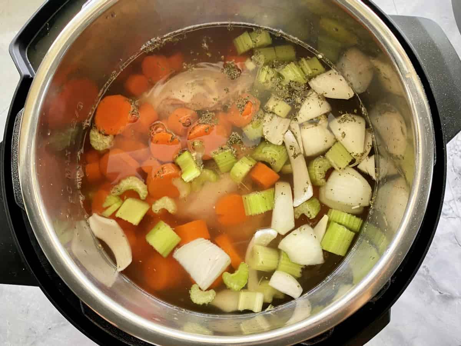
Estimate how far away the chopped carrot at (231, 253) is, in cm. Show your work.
Endpoints: (218, 235), (239, 265)
Actual size ≈ 2.6 cm
Size in pixels = √((239 − 218)² + (265 − 235)²) = 37 px
Focal length ≈ 440 px
Distance from the camera = focal length × actual size / size in pixels = 440 × 2.6 / 37 = 30.9 cm
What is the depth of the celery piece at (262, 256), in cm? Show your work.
Endpoints: (249, 258), (279, 258)
Actual size ≈ 2.1 cm
Size in pixels = 279 − 249 = 30 px
Distance from the camera = focal length × actual size / size in pixels = 440 × 2.1 / 30 = 30.8 cm
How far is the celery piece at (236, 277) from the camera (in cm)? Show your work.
Endpoints: (240, 263), (240, 290)
Actual size ≈ 1.9 cm
Size in pixels = 290 − 263 = 27 px
Distance from the camera = focal length × actual size / size in pixels = 440 × 1.9 / 27 = 31.0 cm
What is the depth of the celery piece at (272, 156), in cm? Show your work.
Endpoints: (257, 145), (286, 162)
Actual size ≈ 2.5 cm
Size in pixels = √((286 − 257)² + (162 − 145)²) = 34 px
Distance from the camera = focal length × actual size / size in pixels = 440 × 2.5 / 34 = 32.4 cm
